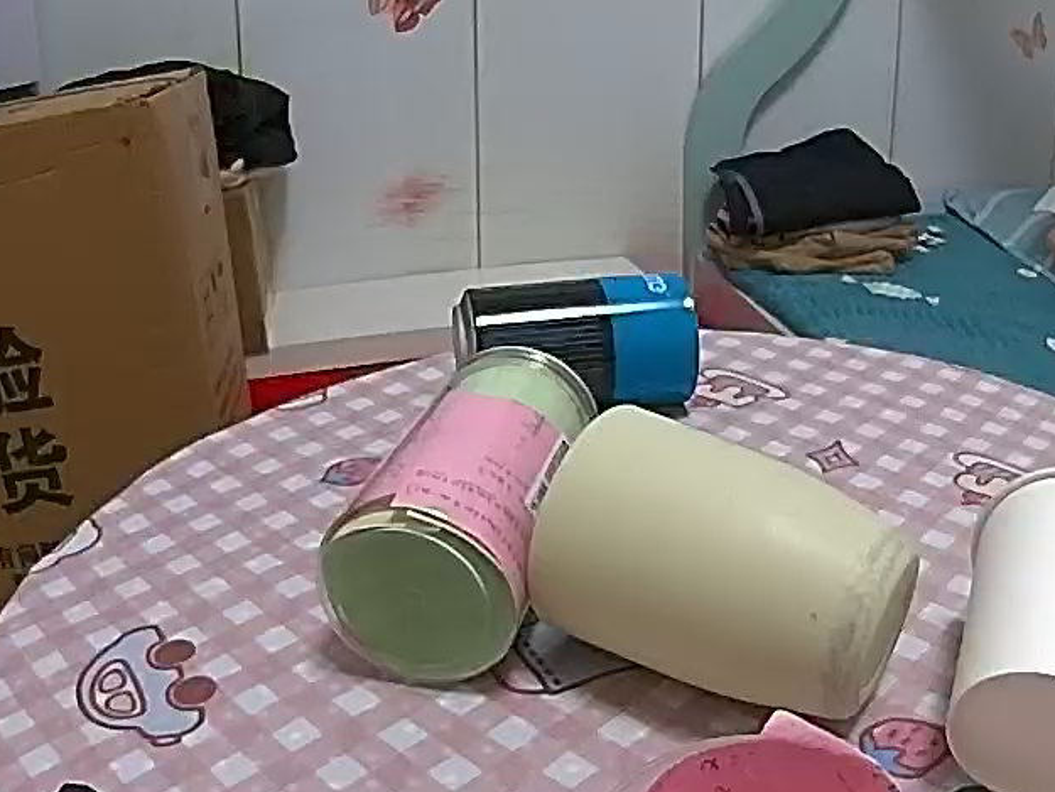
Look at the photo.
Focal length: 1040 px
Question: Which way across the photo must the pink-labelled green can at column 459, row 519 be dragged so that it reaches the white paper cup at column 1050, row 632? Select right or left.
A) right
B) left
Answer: A)

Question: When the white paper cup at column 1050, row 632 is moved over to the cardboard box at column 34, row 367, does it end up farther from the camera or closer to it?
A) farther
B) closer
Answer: A)

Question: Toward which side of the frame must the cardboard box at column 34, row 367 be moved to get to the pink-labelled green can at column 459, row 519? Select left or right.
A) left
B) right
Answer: B)

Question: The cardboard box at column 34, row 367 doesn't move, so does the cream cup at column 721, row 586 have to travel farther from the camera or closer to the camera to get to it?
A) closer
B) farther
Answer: B)

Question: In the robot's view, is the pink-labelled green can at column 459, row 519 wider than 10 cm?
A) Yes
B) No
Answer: B)

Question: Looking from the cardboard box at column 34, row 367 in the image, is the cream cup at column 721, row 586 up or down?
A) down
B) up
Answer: A)

